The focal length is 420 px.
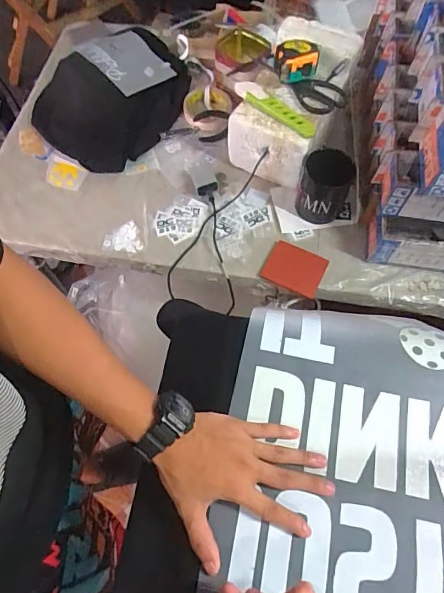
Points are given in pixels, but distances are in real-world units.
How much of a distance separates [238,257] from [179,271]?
102mm

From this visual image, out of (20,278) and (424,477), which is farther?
(424,477)

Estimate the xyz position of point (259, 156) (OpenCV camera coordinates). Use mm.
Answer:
(65, -246, 736)

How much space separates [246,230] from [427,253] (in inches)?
11.38

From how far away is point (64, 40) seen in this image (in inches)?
35.79

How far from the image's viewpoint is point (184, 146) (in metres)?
0.815

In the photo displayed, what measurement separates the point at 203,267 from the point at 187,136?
0.987ft

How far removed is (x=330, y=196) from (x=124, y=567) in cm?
106.7

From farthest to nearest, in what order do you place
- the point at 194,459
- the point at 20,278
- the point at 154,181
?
the point at 154,181, the point at 194,459, the point at 20,278

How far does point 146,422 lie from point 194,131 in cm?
62.5

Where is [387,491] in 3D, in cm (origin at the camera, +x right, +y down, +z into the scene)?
(16.8, 19.8, 42.5)

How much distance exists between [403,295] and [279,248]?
0.212 metres

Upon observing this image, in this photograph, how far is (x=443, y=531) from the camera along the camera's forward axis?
40.9 cm

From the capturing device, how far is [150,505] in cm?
116.1

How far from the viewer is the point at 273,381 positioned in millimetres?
473

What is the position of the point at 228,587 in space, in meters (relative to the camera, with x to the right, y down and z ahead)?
(0.006, 0.252, 0.362)

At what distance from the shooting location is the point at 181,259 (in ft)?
2.273

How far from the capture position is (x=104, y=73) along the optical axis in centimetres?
84.3

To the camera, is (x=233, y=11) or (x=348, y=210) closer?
(x=348, y=210)

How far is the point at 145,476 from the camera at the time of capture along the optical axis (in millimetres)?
1180

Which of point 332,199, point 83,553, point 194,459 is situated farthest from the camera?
point 332,199

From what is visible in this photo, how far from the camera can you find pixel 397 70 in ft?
2.184

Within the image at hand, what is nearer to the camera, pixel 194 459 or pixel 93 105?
pixel 194 459
